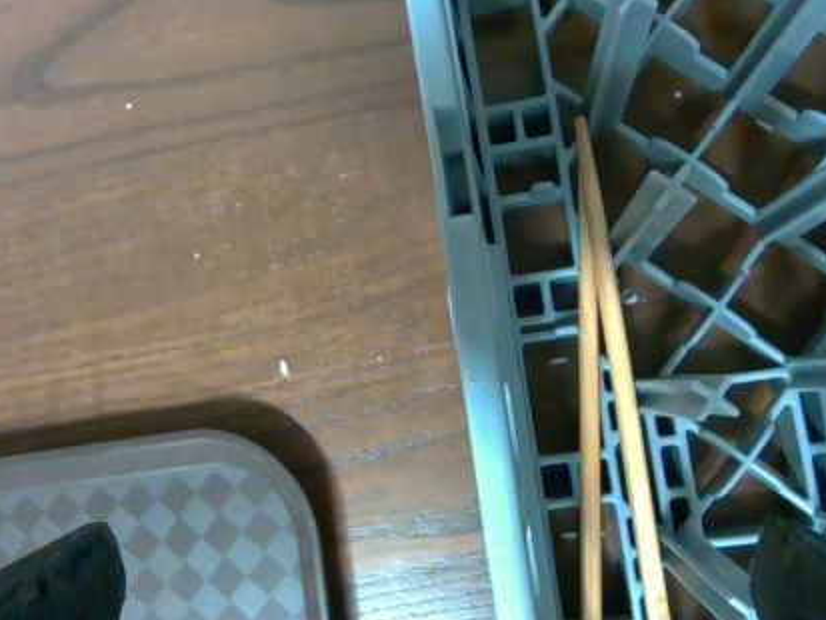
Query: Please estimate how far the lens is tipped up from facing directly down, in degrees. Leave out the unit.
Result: 12
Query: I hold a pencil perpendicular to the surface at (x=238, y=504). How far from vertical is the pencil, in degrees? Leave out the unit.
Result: 2
